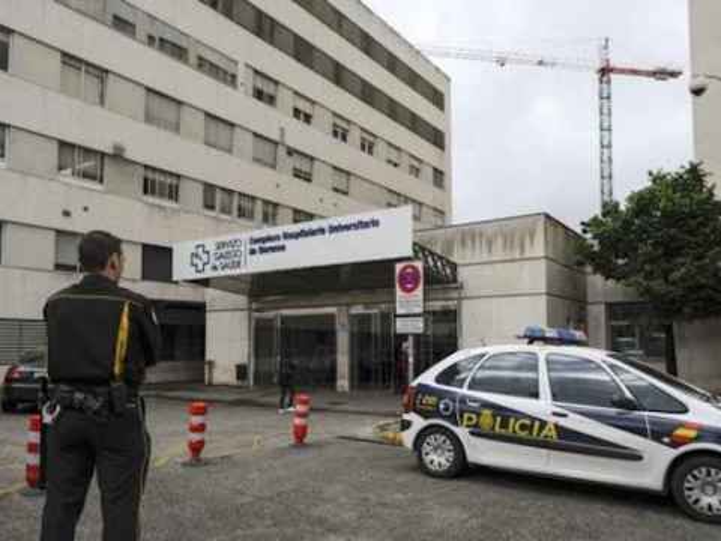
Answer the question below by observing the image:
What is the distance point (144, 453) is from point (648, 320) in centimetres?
1815

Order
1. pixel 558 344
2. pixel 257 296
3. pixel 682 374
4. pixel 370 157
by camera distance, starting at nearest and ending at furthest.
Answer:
1. pixel 558 344
2. pixel 682 374
3. pixel 257 296
4. pixel 370 157

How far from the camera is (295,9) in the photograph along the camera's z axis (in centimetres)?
3579

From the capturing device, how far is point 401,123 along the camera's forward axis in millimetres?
44253

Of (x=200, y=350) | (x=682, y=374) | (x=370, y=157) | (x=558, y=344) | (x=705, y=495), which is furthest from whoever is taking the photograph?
(x=370, y=157)

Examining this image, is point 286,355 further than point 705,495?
Yes

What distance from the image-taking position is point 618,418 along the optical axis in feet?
21.2

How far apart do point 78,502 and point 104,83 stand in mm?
25492

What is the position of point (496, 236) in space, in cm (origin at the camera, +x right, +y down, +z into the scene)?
(391, -97, 1840)

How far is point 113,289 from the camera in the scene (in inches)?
147

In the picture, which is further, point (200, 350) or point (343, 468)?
point (200, 350)

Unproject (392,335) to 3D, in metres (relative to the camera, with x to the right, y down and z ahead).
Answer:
(1.02, 2.05, 20.22)

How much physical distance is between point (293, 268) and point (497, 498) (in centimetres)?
1124

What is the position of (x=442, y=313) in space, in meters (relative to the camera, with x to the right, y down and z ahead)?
(2.47, 1.29, 19.38)

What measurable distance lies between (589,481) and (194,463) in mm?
4959

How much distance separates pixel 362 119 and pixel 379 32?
267 inches

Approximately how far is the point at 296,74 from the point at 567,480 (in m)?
31.7

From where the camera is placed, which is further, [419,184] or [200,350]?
[419,184]

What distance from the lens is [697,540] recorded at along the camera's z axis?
5378 mm

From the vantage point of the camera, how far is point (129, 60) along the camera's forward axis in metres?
26.9

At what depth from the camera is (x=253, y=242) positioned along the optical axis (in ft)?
60.1

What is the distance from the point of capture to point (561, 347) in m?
7.24

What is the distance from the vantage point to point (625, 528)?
5.69 m
